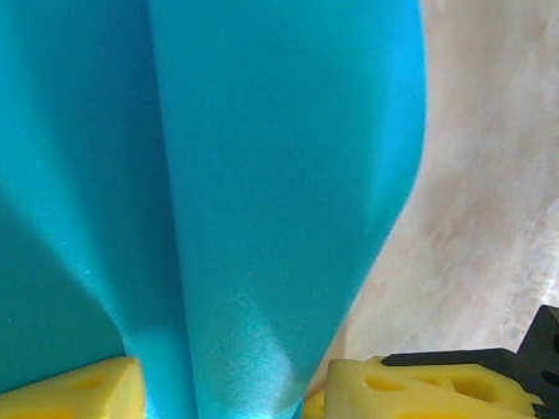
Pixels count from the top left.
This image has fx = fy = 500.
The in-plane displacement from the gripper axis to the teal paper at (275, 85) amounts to 0.3 inches to the right and 2.1 inches up.
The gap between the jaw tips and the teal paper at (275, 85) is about 2.2 inches.
